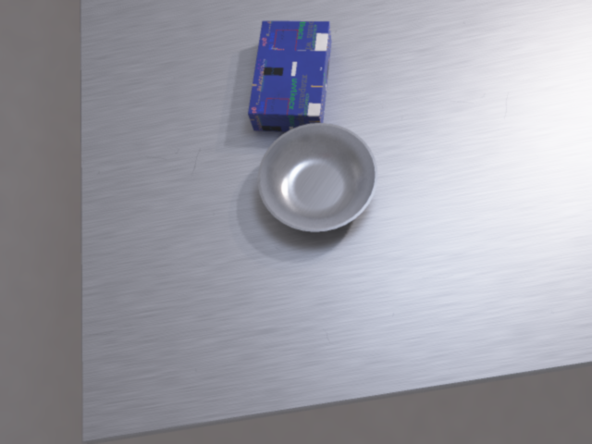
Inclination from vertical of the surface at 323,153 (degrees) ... 58
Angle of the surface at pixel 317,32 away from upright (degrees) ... 90
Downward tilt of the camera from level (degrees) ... 67
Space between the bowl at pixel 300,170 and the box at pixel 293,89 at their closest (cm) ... 0.5
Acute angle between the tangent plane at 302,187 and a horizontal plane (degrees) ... 0
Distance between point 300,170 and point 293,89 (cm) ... 9.7
